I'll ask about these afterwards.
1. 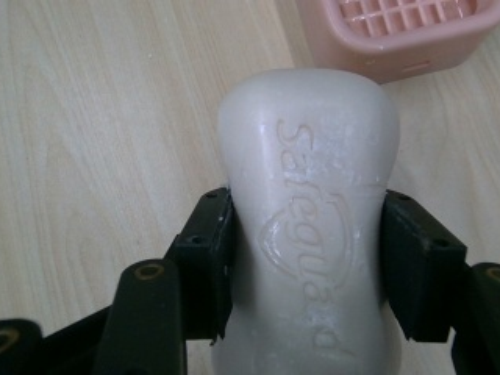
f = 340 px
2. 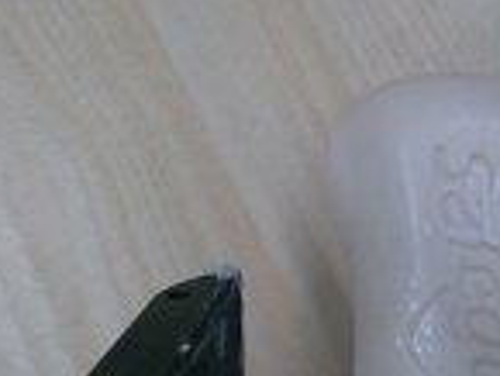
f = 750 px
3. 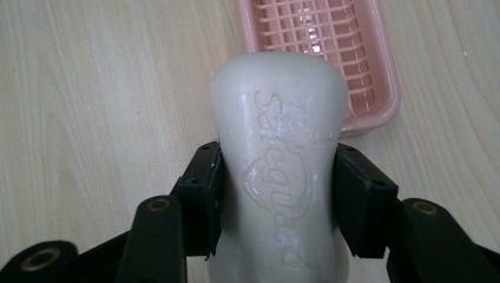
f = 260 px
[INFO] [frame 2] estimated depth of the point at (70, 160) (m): 0.15
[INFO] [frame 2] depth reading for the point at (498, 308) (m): 0.11
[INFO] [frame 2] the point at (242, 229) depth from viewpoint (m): 0.15
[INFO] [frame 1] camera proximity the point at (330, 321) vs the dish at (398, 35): point at (330, 321)
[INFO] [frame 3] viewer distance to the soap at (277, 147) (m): 0.07
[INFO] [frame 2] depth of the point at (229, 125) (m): 0.15
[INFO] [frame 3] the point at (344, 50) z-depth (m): 0.17
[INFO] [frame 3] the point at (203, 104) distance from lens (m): 0.18
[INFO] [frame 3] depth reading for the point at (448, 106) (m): 0.18
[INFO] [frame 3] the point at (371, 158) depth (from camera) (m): 0.18
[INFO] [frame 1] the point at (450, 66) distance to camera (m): 0.17
